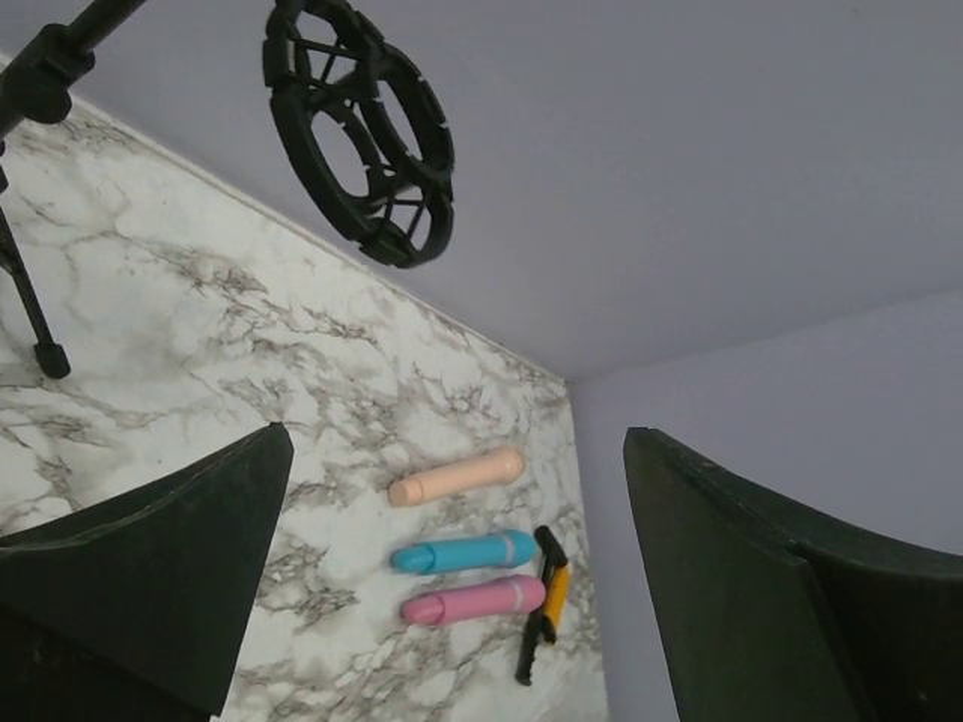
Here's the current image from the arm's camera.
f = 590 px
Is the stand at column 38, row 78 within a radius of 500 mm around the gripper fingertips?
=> yes
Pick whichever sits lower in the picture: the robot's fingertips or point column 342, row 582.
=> point column 342, row 582
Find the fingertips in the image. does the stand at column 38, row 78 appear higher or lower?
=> higher
